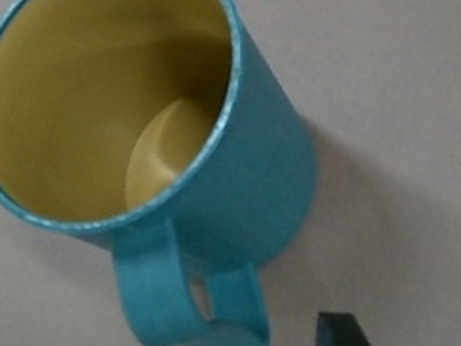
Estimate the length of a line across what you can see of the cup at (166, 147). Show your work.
Real span ≈ 11.7 cm
Edges: (18, 0), (275, 256)
Span in the image = sqrt((275 - 18)^2 + (256 - 0)^2) = 363 px
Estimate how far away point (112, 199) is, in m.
0.264
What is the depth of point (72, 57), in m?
0.238
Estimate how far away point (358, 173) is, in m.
0.252
